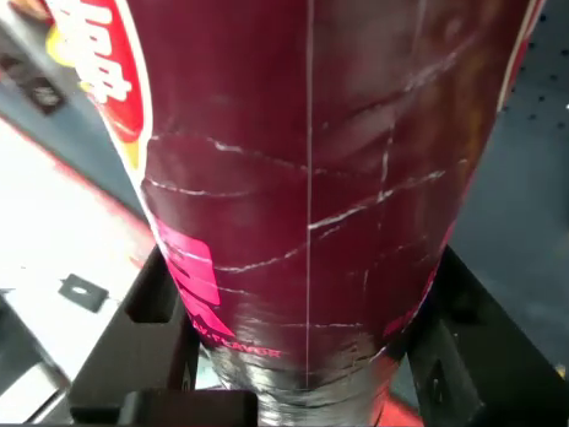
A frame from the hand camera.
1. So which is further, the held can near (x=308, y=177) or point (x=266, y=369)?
When the held can near (x=308, y=177) and point (x=266, y=369) are compared by camera distance, the farther is point (x=266, y=369).
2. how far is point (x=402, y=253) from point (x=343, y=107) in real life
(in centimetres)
As the crow flies, point (x=343, y=107) to point (x=402, y=253) is 3 centimetres.
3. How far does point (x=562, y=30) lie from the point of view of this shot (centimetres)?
From the viewpoint of this photo, point (x=562, y=30) is 33 centimetres away.
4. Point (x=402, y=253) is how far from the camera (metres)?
Relative to the camera, point (x=402, y=253) sits at a depth of 0.07 metres.
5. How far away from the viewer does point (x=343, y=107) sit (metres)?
Measured from the camera, point (x=343, y=107) is 0.05 metres away.
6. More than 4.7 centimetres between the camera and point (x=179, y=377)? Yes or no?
Yes.
